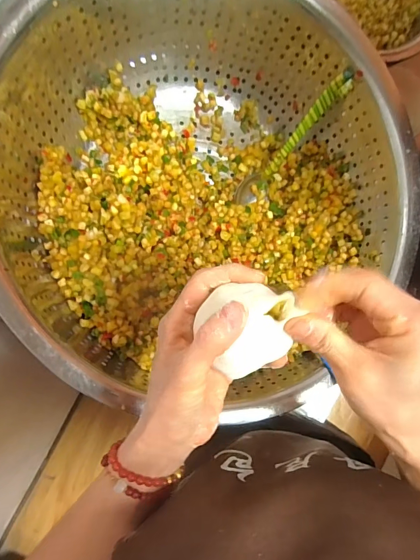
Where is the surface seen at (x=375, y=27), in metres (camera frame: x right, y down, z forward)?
(0.225, -0.325, 0.570)

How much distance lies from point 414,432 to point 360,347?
61 mm

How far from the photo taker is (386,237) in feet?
1.528

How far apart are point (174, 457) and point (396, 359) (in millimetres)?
151

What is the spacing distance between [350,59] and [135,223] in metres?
0.293

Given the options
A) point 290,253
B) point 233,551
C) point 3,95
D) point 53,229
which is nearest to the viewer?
point 233,551

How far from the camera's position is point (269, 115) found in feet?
1.780

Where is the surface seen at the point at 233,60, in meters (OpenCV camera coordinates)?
(0.032, -0.250, 0.511)

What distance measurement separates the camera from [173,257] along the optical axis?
458 millimetres

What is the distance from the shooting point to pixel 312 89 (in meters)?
0.503

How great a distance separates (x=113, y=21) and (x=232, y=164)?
0.188 metres

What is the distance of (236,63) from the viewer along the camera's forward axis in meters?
0.514

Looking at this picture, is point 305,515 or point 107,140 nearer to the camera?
point 305,515

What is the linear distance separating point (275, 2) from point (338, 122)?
0.138 meters

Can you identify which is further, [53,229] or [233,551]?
[53,229]

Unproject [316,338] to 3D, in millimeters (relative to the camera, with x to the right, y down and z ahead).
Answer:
(61, 35, 210)

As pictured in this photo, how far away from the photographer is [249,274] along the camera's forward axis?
0.787ft

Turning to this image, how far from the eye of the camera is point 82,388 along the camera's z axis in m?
0.350

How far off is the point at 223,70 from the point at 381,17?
24.7 cm

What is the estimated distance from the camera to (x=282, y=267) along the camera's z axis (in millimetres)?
504

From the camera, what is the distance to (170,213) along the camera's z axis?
484 millimetres

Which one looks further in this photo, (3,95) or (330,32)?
(330,32)

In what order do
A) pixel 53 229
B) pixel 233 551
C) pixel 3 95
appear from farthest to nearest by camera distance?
pixel 53 229 > pixel 3 95 > pixel 233 551
